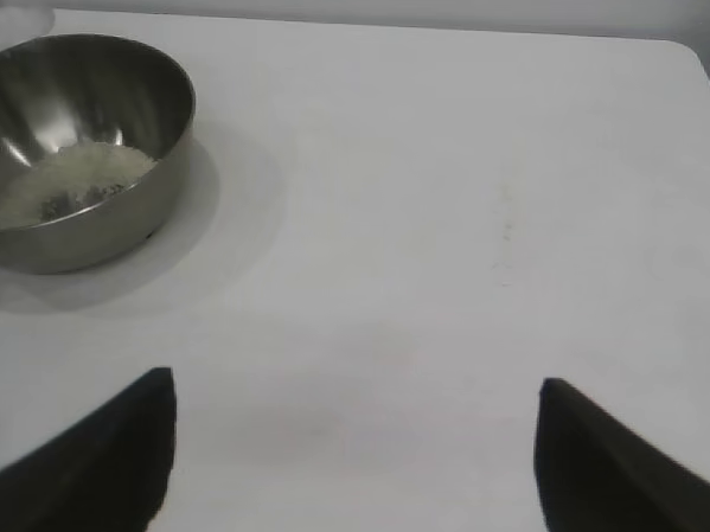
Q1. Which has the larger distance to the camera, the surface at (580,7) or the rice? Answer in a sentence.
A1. Measured from the camera, the farther of the surface at (580,7) and the rice is the surface at (580,7).

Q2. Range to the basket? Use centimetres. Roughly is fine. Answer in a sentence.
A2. I can't tell, because I don't see any basket.

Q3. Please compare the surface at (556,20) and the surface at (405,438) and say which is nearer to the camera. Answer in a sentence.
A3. The nearer to the camera, of the surface at (556,20) and the surface at (405,438), is the surface at (405,438).

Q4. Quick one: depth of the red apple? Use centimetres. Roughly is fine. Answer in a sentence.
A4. No red apple in view, so I can't say.

